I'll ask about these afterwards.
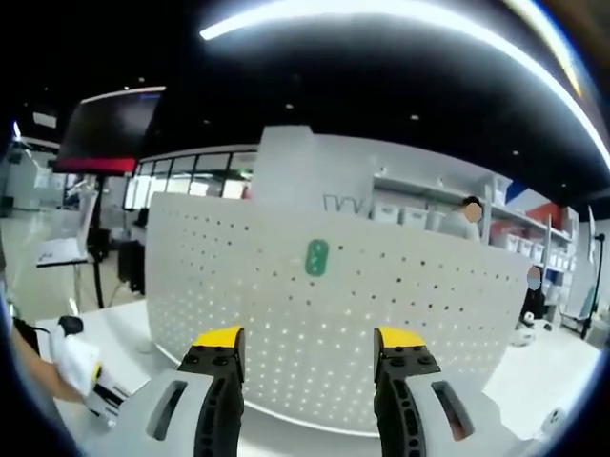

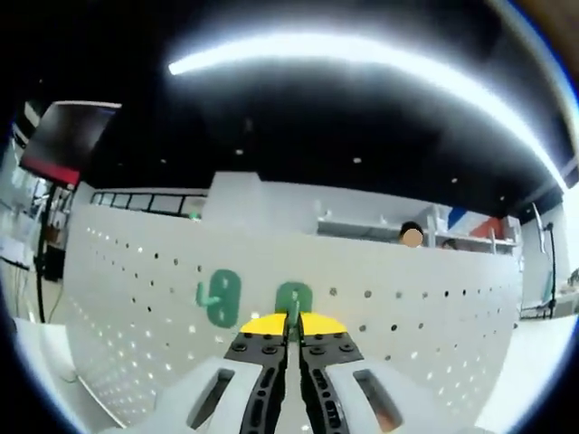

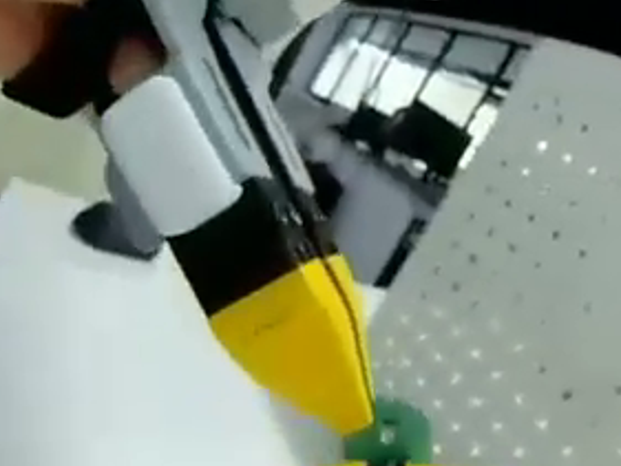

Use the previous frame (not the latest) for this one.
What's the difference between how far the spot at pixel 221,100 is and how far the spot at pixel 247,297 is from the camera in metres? 1.578 metres
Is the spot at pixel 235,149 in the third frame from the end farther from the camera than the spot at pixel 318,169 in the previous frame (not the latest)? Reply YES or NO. YES
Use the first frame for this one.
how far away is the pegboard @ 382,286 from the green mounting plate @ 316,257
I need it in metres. 0.087 metres
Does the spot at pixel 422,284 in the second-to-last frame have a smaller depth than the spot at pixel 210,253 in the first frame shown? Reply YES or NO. YES
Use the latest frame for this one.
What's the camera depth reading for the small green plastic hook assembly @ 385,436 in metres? 0.115 metres
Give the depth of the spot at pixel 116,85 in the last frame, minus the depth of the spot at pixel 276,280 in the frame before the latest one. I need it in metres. -0.030 metres
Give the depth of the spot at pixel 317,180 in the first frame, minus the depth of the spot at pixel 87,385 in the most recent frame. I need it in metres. 2.488 metres
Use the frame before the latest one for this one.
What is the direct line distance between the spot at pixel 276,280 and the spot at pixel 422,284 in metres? 0.115 metres
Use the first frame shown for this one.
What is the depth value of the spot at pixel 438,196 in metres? 2.068 metres
